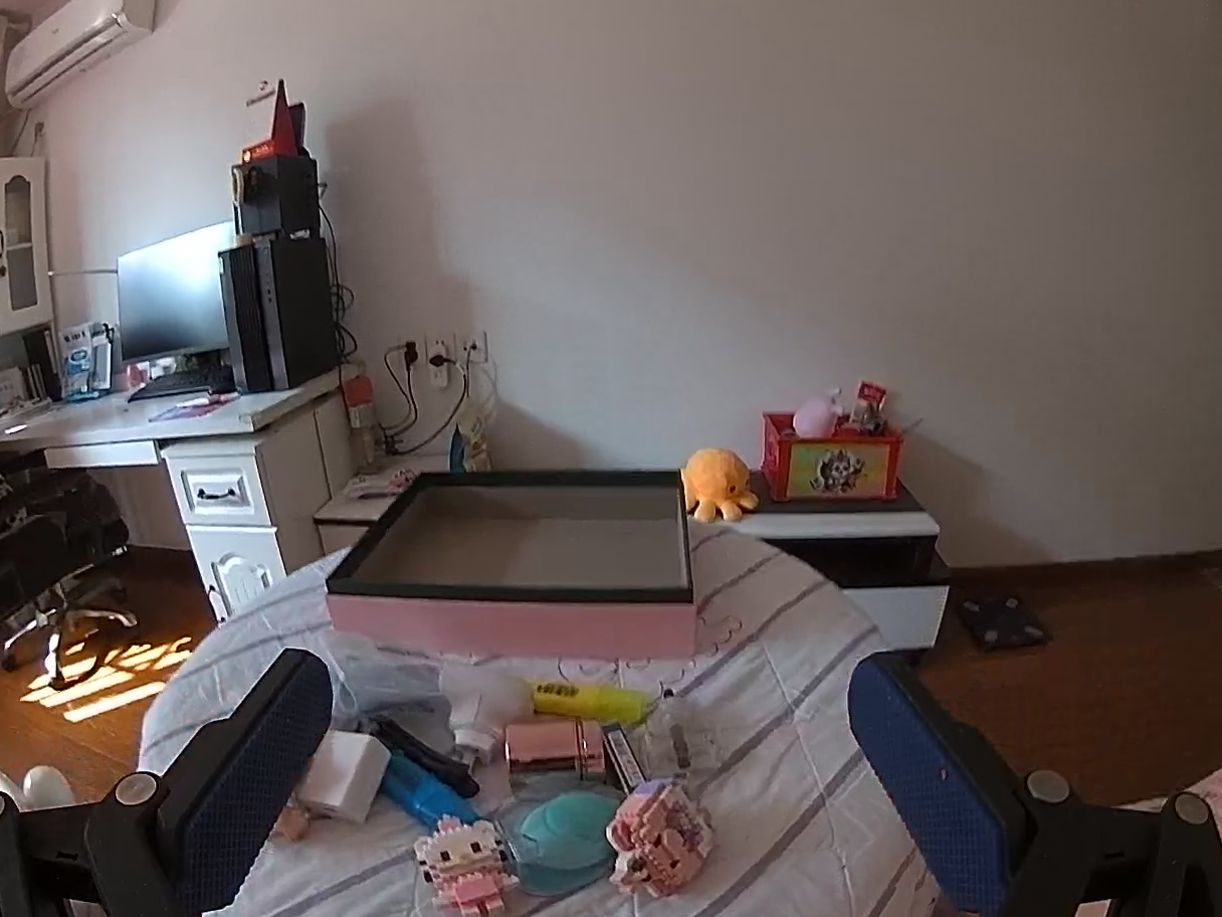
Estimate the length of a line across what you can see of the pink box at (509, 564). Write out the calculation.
True span ≈ 29.6 cm
Endpoints: (340, 564), (689, 564)
Apparent span = 689 - 340 = 349 px
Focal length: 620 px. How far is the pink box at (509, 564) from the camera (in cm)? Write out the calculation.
Depth = focal length × true span / apparent span = 620 × 29.6 / 349 = 52.6 cm
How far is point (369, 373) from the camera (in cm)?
161.9
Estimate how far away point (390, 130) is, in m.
1.396
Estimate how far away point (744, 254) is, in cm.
143.0
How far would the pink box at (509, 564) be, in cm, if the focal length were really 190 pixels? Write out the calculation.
Depth = focal length × true span / apparent span = 190 × 29.6 / 349 = 16.1 cm
